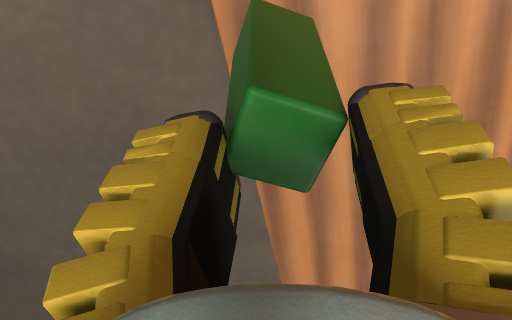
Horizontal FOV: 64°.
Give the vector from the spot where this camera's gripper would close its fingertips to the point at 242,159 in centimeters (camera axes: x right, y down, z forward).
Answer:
(-1.4, -0.2, 0.4)

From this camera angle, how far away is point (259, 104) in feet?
0.36

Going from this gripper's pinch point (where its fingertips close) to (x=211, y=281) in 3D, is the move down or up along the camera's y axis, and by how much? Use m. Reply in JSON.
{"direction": "down", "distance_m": 0.026}

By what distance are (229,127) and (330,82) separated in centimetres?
3.5

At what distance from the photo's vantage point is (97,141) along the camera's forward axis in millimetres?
1441

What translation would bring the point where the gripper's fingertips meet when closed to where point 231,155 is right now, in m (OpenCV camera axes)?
(-0.017, -0.003, 0.003)

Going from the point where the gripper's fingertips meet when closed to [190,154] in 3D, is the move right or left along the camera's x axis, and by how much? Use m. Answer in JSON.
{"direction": "left", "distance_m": 0.026}

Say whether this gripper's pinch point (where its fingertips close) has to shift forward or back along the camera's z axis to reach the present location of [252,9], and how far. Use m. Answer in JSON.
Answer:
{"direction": "forward", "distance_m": 0.048}

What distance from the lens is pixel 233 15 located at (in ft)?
1.05

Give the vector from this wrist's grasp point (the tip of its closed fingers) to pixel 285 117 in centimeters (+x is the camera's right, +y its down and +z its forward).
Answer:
(-0.2, -1.3, -0.5)

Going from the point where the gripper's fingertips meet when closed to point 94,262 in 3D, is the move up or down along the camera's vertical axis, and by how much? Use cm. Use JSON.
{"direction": "down", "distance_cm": 1.8}

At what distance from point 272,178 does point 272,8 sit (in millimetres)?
85

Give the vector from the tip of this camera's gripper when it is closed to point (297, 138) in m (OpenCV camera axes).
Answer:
(0.002, -0.008, -0.001)

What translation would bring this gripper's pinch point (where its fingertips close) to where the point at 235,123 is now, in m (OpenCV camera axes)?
(-0.016, -0.012, -0.002)

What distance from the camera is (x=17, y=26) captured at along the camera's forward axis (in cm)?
120.7

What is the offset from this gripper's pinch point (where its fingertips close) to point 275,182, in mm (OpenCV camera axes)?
(-4, 5, 9)

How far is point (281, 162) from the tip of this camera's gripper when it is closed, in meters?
0.005

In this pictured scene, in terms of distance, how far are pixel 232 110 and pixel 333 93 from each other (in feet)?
0.10

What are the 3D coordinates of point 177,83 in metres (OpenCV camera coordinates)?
(-0.249, -0.243, 1.306)

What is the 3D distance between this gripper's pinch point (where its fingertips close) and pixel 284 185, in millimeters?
11
